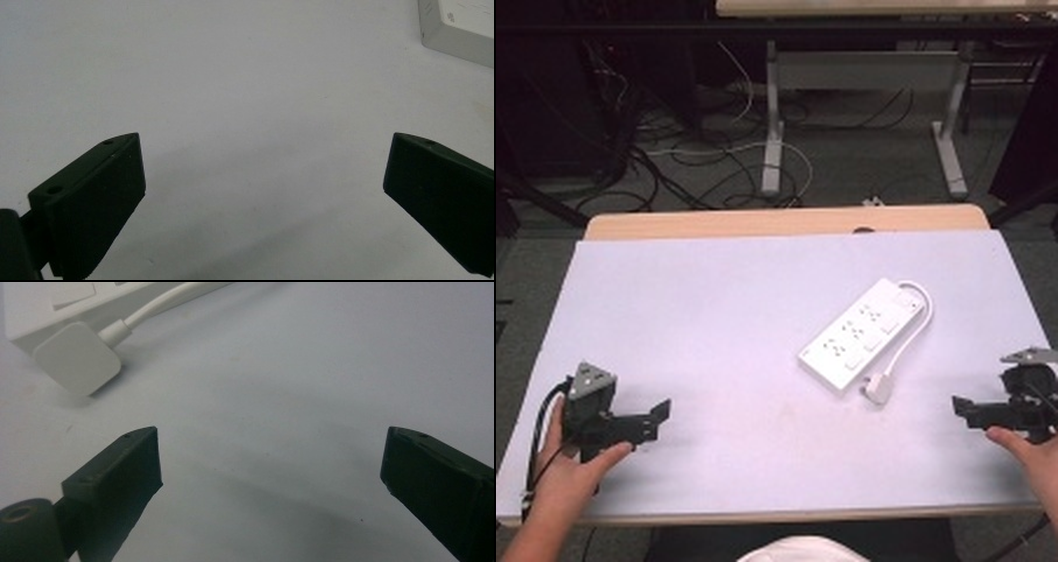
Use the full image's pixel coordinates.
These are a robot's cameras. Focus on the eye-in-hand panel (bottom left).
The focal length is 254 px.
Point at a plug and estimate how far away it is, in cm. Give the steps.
Location: (78, 358)
Opposite edges: (56, 380), (100, 337)
Span in pixels = √((100 - 56)² + (380 - 337)²) = 62 px
Actual span ≈ 3.6 cm
Depth = focal length · actual span / span in pixels = 254 · 3.6 / 62 = 14.7 cm
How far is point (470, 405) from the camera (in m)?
0.142
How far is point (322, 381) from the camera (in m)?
0.155
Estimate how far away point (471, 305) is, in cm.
16.7
